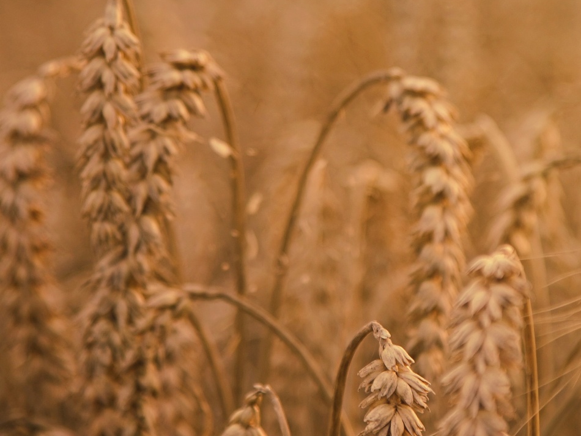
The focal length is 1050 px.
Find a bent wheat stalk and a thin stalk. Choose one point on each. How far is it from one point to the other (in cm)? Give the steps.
Bent wheat stalk: pixel (303, 180), depth ~ 24.8 cm
Thin stalk: pixel (235, 219), depth ~ 25.2 cm
Gap in the image plane ~ 1.9 cm
Depth gap = 25.2 - 24.8 = 0.4 cm
Straight-line distance = sqrt(gap in the image plane**2 + depth gap**2) = sqrt(1.9**2 + 0.4**2) = 1.9 cm
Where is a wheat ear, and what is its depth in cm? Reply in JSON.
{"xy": [117, 278], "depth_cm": 21.7}
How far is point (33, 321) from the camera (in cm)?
25.2
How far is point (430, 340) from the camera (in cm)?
21.4
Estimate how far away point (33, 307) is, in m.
0.249
